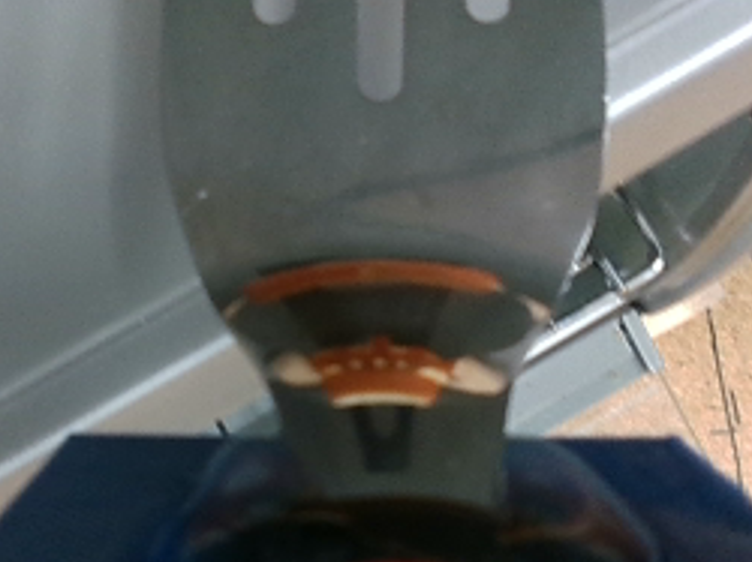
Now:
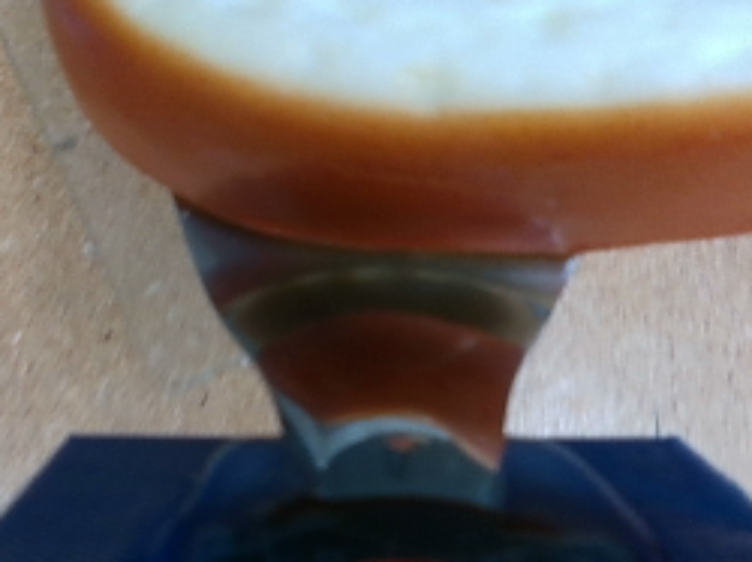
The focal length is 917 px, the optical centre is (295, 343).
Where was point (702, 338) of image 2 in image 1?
out of view
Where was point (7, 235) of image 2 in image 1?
out of view
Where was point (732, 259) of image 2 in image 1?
out of view
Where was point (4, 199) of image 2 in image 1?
out of view
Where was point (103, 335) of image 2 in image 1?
out of view
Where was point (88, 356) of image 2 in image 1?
out of view
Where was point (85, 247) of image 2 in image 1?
out of view
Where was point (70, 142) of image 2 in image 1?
out of view
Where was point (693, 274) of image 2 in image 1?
out of view
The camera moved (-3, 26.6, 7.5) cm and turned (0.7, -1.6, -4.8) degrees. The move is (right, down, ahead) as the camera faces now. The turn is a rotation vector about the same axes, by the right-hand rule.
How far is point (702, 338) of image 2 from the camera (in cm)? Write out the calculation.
Same point in image 1: out of view, so can't triangulate
Depth by eye ≈ 26.7 cm
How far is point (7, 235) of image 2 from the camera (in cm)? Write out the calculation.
Same point in image 1: out of view, so can't triangulate
Depth by eye ≈ 27.8 cm
